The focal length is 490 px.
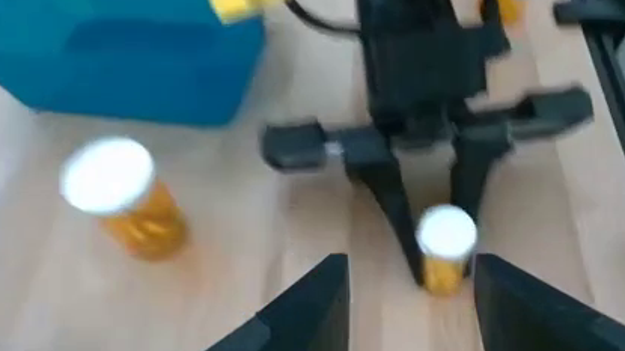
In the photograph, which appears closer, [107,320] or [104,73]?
[107,320]

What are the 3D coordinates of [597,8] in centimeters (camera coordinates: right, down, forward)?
(23.4, -13.8, 37.9)

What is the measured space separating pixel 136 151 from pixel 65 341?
0.375 ft

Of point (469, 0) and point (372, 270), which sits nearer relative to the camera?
point (372, 270)

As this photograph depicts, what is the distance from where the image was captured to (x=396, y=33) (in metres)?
0.236

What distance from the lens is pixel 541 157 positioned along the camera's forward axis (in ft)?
1.027

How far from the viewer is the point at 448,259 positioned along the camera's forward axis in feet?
0.735

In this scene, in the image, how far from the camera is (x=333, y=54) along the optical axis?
38.9 centimetres

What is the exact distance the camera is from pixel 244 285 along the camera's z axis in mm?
287

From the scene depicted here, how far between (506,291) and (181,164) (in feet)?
0.952

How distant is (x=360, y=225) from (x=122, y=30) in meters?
0.273

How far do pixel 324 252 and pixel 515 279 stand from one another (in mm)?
211

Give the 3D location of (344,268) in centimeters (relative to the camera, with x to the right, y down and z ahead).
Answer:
(0.7, 1.9, 9.8)

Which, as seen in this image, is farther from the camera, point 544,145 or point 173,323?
point 544,145

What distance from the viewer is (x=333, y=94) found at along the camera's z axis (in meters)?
0.366

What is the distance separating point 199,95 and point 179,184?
0.060 metres

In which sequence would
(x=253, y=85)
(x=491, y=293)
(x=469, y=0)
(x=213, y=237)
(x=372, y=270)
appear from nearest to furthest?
1. (x=491, y=293)
2. (x=372, y=270)
3. (x=213, y=237)
4. (x=253, y=85)
5. (x=469, y=0)

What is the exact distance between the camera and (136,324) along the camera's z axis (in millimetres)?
283

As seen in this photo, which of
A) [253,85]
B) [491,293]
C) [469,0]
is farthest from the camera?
[469,0]

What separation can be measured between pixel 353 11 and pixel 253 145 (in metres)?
0.157

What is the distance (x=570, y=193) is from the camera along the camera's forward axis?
0.967 ft

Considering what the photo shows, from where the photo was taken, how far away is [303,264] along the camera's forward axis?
29.1 cm

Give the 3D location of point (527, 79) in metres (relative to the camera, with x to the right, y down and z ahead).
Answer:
(0.163, -0.073, 0.355)
